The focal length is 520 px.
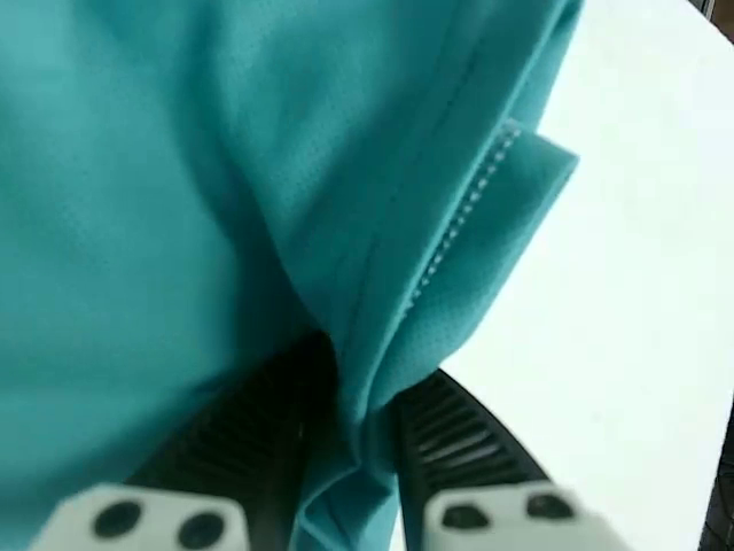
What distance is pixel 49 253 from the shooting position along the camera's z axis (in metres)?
0.11

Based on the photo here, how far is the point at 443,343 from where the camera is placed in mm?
104

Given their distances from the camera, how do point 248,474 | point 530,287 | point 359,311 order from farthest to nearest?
point 530,287
point 359,311
point 248,474

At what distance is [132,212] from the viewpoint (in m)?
0.12

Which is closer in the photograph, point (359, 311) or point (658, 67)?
point (359, 311)

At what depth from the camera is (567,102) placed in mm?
240

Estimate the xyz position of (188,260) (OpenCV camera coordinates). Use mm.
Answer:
(-46, -4, 126)

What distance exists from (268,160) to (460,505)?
8.2cm

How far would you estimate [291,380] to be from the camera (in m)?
0.11

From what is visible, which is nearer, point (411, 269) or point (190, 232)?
point (411, 269)

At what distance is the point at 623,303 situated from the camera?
26.3cm

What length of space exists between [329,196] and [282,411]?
0.05 metres

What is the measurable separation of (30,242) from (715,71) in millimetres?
331

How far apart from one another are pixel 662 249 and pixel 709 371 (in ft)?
0.27

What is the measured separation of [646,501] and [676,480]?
0.084ft

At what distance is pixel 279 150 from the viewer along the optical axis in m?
0.12

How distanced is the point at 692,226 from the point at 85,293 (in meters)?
0.29

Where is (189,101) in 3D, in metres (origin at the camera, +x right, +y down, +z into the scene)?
(-0.044, -0.040, 0.120)

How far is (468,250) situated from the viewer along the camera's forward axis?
103mm

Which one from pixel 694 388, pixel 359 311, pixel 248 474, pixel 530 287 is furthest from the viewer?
pixel 694 388

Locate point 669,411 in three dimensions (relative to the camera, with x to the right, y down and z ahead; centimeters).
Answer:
(15.7, 7.3, 28.1)

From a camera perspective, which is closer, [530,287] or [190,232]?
[190,232]

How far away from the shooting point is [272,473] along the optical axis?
0.09 metres
